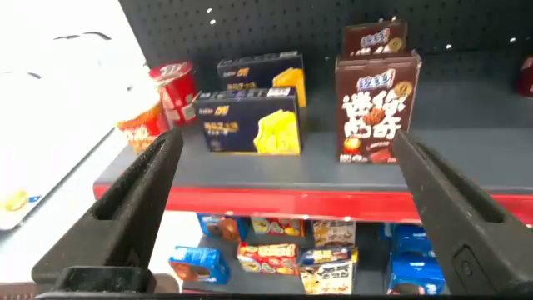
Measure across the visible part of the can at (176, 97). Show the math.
True size ≈ 12.0 cm
Edge pixels: (169, 64), (182, 124)
Size in pixels = √((182 − 169)² + (124 − 64)²) = 61 px
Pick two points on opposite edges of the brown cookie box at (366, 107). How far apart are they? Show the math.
True size ≈ 8.7 cm
Edge pixels: (337, 107), (412, 107)
Size in pixels = 412 − 337 = 75 px
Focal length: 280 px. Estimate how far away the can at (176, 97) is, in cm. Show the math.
Distance = focal length × true size ÷ size in pixels = 280 × 12.0 ÷ 61 = 55.1 cm
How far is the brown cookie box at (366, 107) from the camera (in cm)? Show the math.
Distance = focal length × true size ÷ size in pixels = 280 × 8.7 ÷ 75 = 32.5 cm
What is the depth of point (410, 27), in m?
0.498
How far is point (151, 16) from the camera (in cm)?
55.2
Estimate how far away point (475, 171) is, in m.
0.357
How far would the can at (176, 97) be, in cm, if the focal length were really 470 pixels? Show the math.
Distance = focal length × true size ÷ size in pixels = 470 × 12.0 ÷ 61 = 92.5 cm
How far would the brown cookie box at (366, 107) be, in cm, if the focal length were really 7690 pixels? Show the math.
Distance = focal length × true size ÷ size in pixels = 7690 × 8.7 ÷ 75 = 892.0 cm
